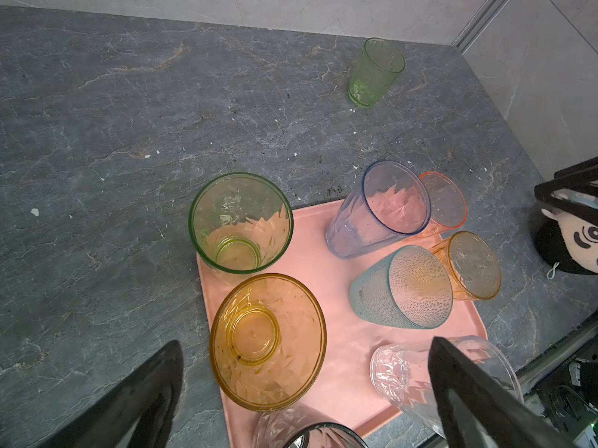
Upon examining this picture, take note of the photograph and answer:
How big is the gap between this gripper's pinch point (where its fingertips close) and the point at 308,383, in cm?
10.1

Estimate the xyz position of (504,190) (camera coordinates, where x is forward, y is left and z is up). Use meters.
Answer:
(0.535, -0.455, 0.071)

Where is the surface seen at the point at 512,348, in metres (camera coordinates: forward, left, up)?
(0.402, -0.347, -0.188)

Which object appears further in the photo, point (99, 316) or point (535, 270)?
point (535, 270)

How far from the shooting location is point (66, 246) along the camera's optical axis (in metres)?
0.29

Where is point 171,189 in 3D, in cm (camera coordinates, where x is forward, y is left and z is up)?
(34.6, 17.2, 4.5)

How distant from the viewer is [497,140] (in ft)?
1.95

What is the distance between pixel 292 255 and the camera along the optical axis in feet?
1.17

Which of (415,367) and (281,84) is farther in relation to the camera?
(281,84)

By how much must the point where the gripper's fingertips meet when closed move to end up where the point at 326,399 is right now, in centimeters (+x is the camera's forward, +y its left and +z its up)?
(21.1, -3.1, -14.8)

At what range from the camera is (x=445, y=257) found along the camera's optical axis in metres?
0.32

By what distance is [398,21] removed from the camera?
0.61 meters

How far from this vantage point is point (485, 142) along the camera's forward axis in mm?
578

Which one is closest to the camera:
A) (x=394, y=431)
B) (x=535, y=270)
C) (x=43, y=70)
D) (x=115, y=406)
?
(x=115, y=406)

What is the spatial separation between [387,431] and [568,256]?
0.45 meters

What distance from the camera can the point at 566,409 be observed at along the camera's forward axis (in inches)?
14.59

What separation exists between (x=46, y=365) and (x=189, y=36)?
0.49 meters

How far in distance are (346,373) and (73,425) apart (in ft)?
1.02

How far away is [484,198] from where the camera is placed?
508mm

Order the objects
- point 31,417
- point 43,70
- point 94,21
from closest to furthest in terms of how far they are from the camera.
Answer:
point 31,417, point 43,70, point 94,21

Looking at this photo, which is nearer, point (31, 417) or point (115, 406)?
point (115, 406)

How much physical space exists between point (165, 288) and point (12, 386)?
0.14 m

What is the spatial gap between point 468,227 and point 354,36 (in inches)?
19.27

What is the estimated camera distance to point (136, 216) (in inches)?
12.72

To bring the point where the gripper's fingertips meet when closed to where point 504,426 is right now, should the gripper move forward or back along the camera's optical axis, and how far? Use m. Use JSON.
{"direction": "back", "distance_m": 0.035}

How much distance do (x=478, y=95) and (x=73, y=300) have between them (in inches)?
35.62

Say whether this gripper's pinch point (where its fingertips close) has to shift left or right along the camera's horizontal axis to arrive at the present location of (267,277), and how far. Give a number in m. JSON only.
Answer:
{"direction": "left", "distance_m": 0.027}
